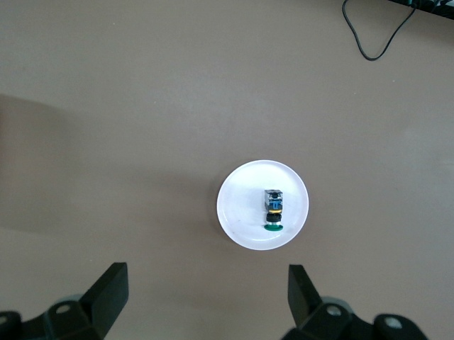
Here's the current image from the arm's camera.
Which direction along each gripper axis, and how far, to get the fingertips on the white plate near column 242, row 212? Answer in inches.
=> 1.6 to the right, 2.8 down, 15.3 forward
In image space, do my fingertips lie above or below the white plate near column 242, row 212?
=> below
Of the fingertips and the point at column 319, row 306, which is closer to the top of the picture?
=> the fingertips
